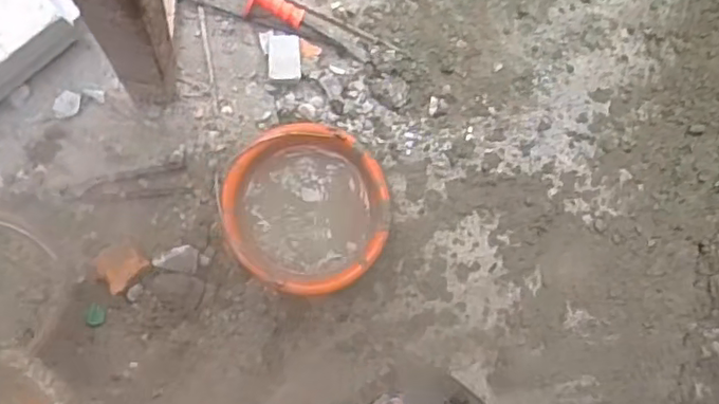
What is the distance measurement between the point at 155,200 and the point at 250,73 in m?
0.274

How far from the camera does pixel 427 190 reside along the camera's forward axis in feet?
3.821

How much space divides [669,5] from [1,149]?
4.114 feet

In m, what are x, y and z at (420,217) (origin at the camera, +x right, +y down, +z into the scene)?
(0.111, 0.028, 1.163)

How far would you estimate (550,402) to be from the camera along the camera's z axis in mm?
1194

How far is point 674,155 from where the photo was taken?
4.016 ft

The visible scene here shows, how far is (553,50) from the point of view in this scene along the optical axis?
1.204 metres

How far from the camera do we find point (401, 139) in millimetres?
1152

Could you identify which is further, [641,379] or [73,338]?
[641,379]

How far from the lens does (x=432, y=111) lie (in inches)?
45.73

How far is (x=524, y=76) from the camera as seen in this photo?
1.192 meters

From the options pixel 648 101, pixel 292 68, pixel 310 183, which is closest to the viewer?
pixel 310 183

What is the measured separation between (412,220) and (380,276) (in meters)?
0.119

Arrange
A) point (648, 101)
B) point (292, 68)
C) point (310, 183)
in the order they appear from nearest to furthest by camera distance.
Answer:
point (310, 183)
point (292, 68)
point (648, 101)

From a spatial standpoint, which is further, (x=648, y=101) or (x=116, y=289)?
(x=648, y=101)

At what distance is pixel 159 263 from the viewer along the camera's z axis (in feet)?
3.478

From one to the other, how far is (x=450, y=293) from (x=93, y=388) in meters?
0.642

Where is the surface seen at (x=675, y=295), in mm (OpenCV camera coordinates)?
(601, 178, 1209)

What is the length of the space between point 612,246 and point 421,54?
509mm

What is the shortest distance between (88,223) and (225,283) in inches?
9.89

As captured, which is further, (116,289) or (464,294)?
(464,294)

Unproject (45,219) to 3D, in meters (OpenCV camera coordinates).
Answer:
(-0.523, 0.029, 1.059)

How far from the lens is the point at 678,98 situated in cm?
123.5
